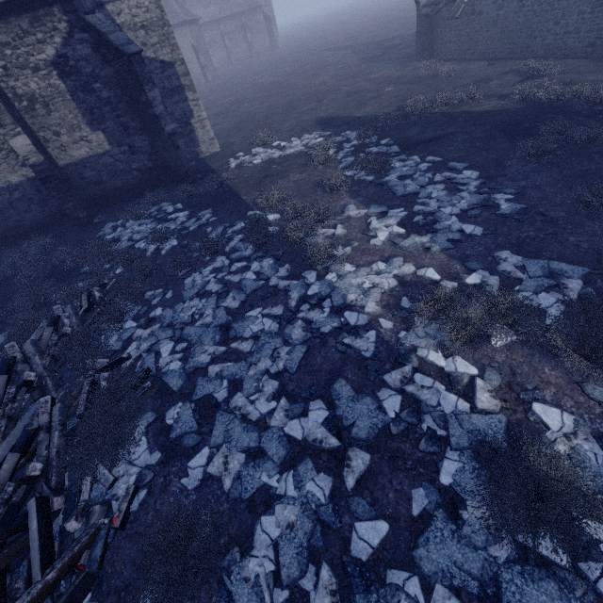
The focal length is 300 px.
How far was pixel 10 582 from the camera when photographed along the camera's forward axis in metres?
3.77

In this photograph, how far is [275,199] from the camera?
32.4ft

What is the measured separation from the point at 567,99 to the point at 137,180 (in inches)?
694

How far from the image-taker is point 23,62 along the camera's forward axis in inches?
422

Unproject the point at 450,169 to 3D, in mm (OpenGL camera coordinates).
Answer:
(4527, 4013, -9141)

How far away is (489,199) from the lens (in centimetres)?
755

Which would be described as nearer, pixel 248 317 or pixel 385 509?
pixel 385 509

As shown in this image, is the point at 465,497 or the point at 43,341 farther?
the point at 43,341

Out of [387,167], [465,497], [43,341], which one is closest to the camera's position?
[465,497]

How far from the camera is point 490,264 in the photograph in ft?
19.9

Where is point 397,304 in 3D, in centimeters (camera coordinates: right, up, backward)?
(187, -6, -589)

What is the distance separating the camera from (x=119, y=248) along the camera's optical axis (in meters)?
10.6

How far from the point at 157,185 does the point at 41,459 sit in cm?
1292

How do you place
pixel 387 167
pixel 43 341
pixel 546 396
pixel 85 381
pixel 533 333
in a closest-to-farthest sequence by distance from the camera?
pixel 546 396, pixel 533 333, pixel 85 381, pixel 43 341, pixel 387 167

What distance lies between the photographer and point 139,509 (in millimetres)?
4320

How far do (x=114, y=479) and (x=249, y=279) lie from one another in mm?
4625

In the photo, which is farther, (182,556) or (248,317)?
(248,317)

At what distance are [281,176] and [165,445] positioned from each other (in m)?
10.3

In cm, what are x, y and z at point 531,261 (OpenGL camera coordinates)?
(440, 77, -576)

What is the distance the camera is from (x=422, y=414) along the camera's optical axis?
4.33 m

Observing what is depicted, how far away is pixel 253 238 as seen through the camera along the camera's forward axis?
8.43 meters

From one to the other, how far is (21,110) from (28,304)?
7924 mm

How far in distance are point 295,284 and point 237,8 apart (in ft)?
235
